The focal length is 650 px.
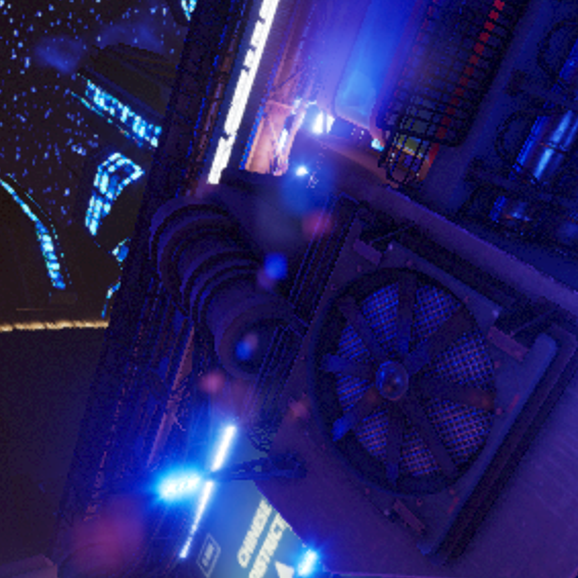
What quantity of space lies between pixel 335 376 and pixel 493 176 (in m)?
4.53

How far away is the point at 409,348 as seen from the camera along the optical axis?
10.9 m

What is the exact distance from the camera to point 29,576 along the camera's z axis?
51.9m

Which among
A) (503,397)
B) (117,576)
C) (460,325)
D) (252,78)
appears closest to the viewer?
(503,397)

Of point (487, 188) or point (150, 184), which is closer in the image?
point (487, 188)

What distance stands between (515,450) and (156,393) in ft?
149

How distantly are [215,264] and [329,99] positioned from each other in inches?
960

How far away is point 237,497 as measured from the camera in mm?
22083

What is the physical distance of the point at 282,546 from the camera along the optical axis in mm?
20491

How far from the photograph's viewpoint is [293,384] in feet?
41.0

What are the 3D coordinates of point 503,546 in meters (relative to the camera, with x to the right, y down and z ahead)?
(3.40, 4.13, 10.45)

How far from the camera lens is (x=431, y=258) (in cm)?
1056

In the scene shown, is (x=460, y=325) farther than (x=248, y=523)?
No

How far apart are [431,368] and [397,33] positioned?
31748mm

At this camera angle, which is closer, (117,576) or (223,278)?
(223,278)

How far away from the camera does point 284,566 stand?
2042cm

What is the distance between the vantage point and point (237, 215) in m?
23.4

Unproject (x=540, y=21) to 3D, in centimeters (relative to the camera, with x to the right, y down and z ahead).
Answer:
(395, -422, 1077)

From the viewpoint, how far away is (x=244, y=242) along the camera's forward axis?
2230cm

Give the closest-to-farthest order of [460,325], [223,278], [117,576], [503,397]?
[503,397], [460,325], [223,278], [117,576]

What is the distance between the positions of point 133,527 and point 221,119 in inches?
1105

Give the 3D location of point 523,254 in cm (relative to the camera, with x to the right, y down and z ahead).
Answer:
(388, -55, 1112)

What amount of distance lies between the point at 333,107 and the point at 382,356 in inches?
1305
